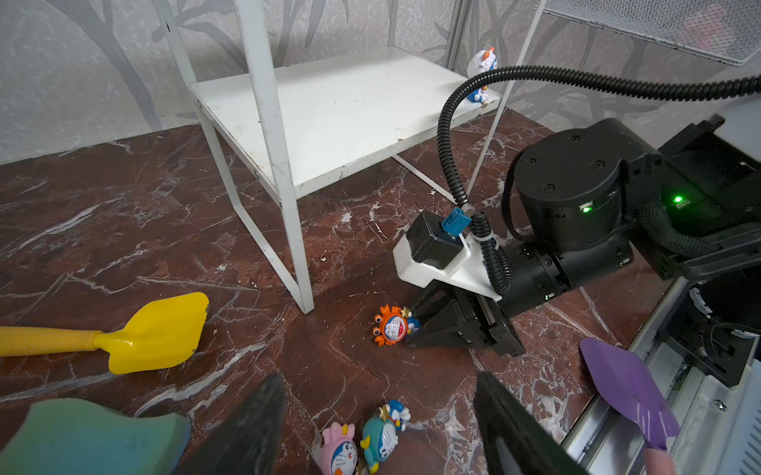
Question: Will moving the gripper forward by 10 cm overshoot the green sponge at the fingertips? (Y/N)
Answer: Y

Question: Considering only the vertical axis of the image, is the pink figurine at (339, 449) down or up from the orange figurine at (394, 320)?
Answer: down

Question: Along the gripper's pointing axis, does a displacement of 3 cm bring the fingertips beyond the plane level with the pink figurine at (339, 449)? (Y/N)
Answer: N

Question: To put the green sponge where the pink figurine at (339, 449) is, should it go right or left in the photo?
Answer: right

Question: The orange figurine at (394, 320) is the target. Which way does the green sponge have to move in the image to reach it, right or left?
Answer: right

